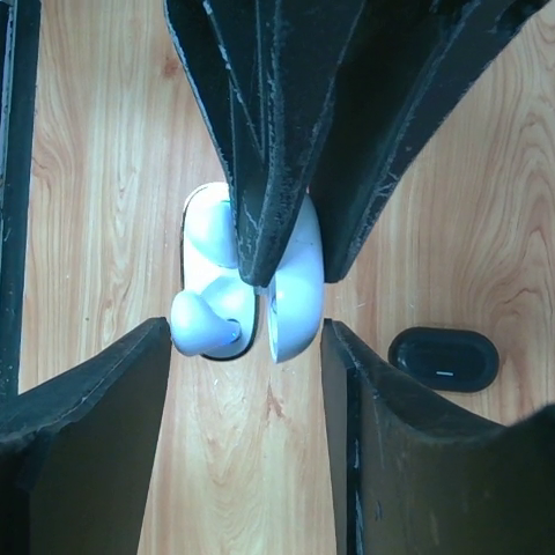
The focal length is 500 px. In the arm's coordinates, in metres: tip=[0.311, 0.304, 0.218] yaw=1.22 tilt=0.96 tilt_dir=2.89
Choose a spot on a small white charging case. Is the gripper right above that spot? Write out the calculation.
Small white charging case: at (296, 310)
Going straight down, the gripper lands at: (238, 334)
Error right in the picture: about 0.019 m
Error up in the picture: about 0.007 m
Picture right, in the arm's axes = (cos(yaw), sin(yaw)) = (cos(1.22), sin(1.22)) = (0.344, 0.939)
Picture up, in the arm's axes = (-sin(yaw), cos(yaw)) = (-0.939, 0.344)
Move = error right * picture right + error up * picture up = 0.019 * (0.344, 0.939) + 0.007 * (-0.939, 0.344) = (0.000, 0.020) m
Target = tip + move = (0.311, 0.304) + (0.000, 0.020) = (0.311, 0.324) m
Length of the move = sqrt(0.000^2 + 0.020^2) = 0.02000 m
Lined up (within 0.02 m)? 0.02000 >= 0.02, so no
